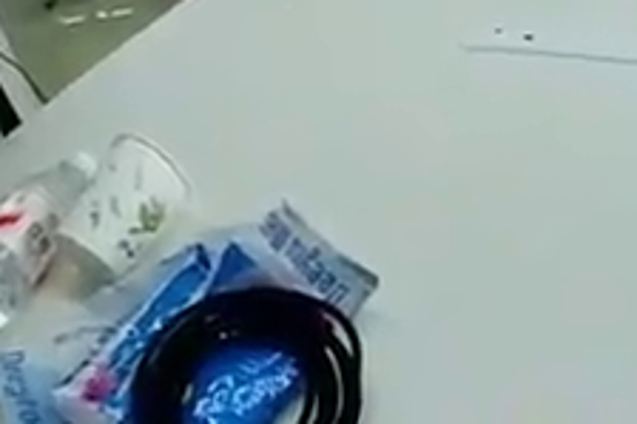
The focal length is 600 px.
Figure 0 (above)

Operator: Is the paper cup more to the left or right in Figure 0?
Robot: left
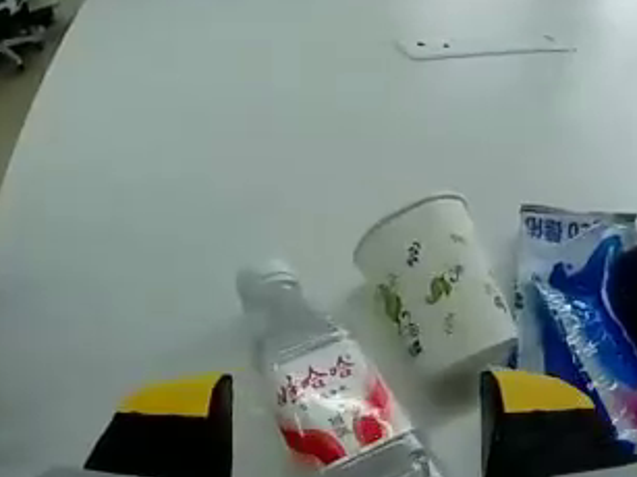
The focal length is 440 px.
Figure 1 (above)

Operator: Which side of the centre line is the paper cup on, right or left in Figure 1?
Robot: right
